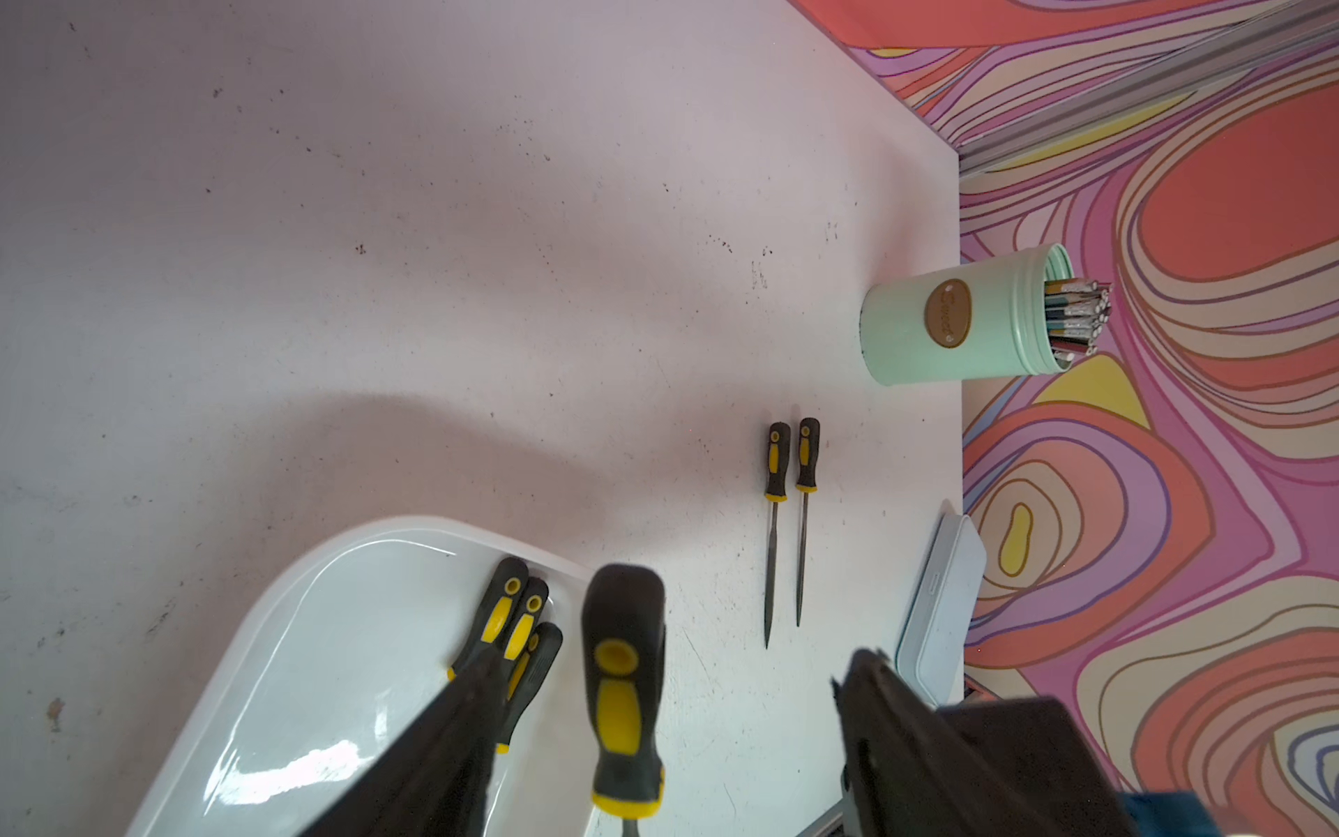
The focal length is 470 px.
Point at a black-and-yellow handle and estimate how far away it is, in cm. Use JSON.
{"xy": [778, 434], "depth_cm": 38.4}
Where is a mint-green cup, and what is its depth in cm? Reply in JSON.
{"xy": [955, 323], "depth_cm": 41.7}
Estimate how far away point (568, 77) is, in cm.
29.3
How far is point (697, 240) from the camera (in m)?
0.35
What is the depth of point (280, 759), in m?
0.20
